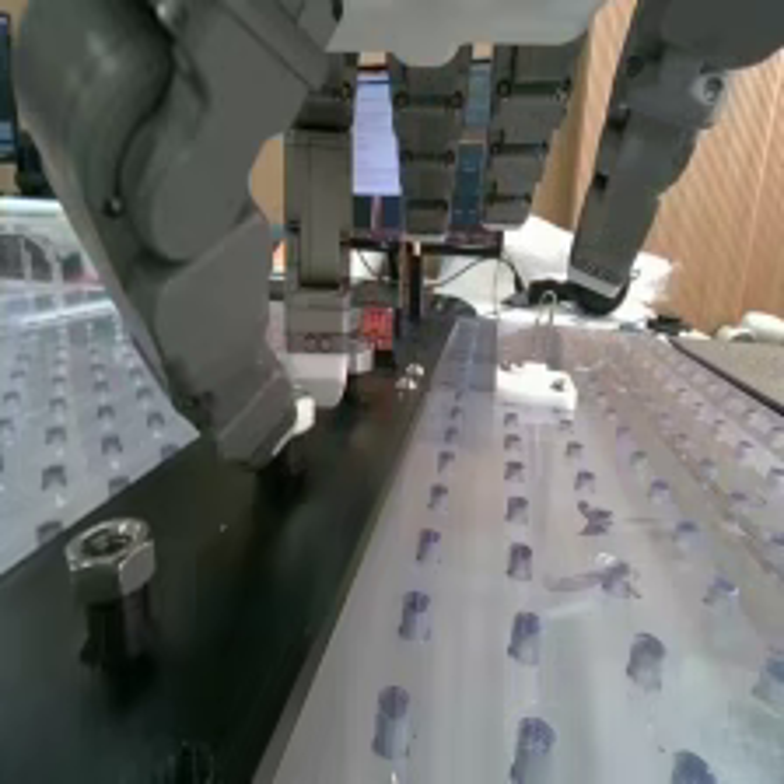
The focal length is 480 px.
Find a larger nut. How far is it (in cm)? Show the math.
Pixel: (113, 558)
Edge pixels: (101, 527), (124, 597)
Span in pixels = sqrt((124 - 101)^2 + (597 - 527)^2) = 74 px
Real span: about 1.3 cm
Depth = focal length * real span / span in pixels = 480 * 1.3 / 74 = 8.4 cm
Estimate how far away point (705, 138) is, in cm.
218.1
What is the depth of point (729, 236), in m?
2.257
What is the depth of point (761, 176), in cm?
220.5
